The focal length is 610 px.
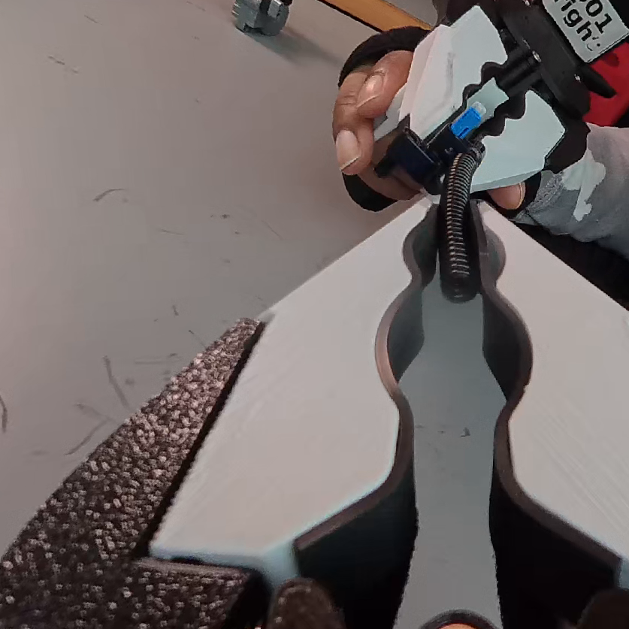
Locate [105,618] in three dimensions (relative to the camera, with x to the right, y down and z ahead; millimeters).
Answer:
(-18, 28, 67)

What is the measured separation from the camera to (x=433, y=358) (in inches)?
11.84

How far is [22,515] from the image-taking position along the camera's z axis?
19.5 centimetres

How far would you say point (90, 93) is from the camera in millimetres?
362

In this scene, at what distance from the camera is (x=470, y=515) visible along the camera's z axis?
24.0 centimetres

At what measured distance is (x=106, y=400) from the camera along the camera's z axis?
228 millimetres

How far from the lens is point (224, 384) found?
0.09m

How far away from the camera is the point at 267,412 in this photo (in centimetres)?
8.5

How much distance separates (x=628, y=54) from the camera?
0.97 metres

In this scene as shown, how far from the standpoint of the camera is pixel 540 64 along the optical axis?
241 mm
